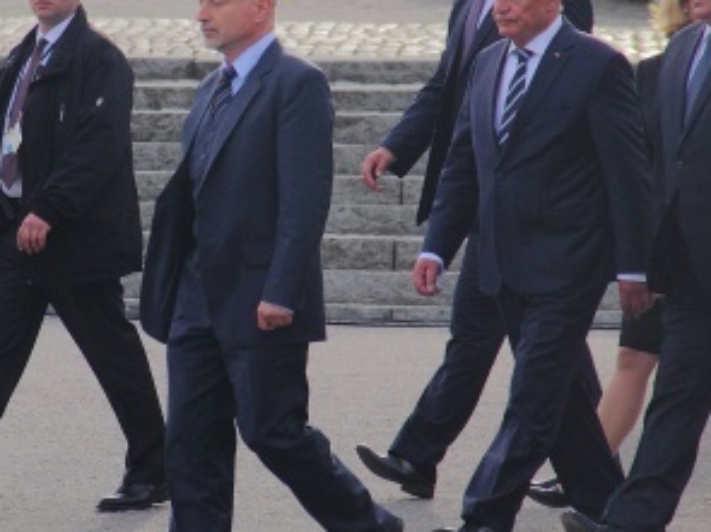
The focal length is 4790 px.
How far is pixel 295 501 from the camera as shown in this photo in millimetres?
15248

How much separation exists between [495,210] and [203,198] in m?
1.24

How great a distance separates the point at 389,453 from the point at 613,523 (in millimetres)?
2666

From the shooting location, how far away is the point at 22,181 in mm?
15162

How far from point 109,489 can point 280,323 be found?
149 inches

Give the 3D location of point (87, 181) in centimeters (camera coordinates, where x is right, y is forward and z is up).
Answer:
(-84, 1497, 26)

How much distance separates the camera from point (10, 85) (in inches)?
604

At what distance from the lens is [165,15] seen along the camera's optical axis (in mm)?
33941

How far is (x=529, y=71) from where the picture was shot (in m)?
13.3

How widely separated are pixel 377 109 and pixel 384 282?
2.53 m

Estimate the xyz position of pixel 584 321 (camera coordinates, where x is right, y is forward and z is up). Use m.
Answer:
(0.63, 13.16, -0.15)

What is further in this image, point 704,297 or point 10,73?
point 10,73

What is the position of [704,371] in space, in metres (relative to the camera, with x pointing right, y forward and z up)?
(0.95, 13.05, -0.29)

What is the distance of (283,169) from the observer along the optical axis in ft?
39.7

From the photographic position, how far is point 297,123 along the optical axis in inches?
477

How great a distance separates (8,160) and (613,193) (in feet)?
9.25

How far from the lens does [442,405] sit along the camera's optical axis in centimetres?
1526

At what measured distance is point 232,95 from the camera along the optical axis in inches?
486

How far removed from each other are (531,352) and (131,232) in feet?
8.45

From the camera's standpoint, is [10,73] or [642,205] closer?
[642,205]
